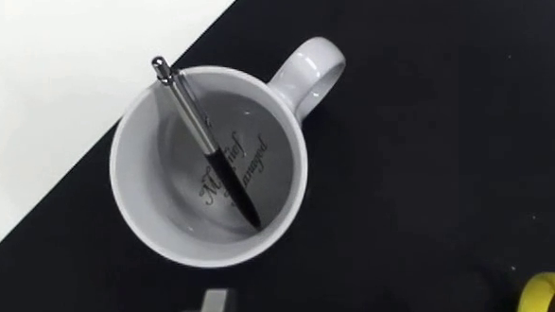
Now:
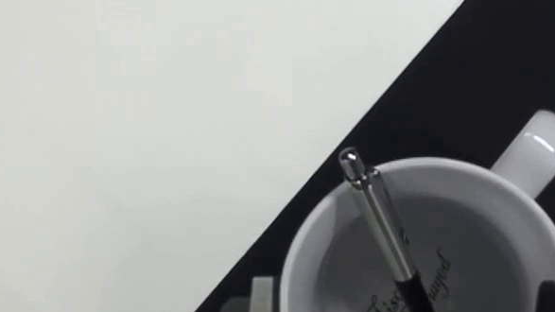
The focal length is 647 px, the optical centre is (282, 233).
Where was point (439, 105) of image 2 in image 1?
[272, 19]
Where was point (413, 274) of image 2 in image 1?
[216, 152]
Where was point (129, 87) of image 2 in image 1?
out of view
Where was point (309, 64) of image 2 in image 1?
out of view
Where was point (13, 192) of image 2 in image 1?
out of view
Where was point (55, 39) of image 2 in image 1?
out of view
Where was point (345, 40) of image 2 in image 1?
out of view
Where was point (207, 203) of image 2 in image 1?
[83, 82]
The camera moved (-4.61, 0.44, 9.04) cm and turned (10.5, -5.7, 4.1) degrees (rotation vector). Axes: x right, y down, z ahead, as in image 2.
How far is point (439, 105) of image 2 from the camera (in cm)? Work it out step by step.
In image 1: (272, 19)
Lens distortion: small
With the camera's turn undone = (272, 19) rotated by (-10.5, 5.7, -4.1) degrees = (325, 143)
Parallax in x = 325 - 439 = -114 px
Pixels from centre = 325 - 282 = 43 px
Depth = (focal length × move right - pixels from centre × move ahead) / parallax = (647 × (-4.61) - 43 × 9.04) / (-114) = (-2982.67 - 388.72) / (-114) = -3371.39 / (-114) = 29.6 cm
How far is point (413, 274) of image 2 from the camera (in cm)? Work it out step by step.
In image 1: (216, 152)
Lens distortion: small
With the camera's turn undone = (216, 152) rotated by (-10.5, 5.7, -4.1) degrees = (280, 274)
Parallax in x = 280 - 413 = -133 px
Pixels from centre = 280 - 282 = -2 px
Depth = (focal length × move right - pixels from centre × move ahead) / parallax = (647 × (-4.61) - (-2) × 9.04) / (-133) = (-2982.67 - (-18.08)) / (-133) = -2964.59 / (-133) = 22.3 cm
